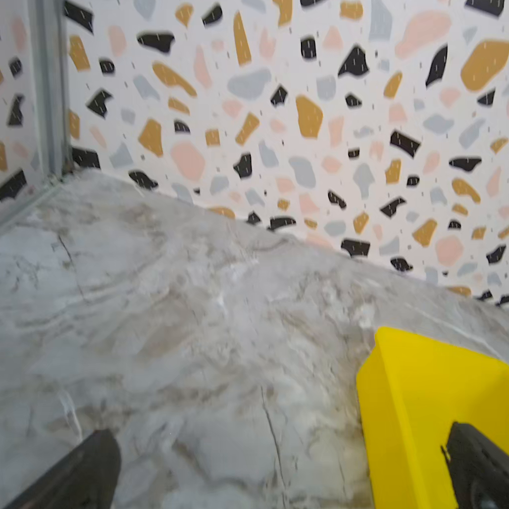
<question>how far the yellow bin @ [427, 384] from gripper fingers
1: 36.2 centimetres 2: 66.6 centimetres 3: 19.7 centimetres</question>
<answer>1</answer>
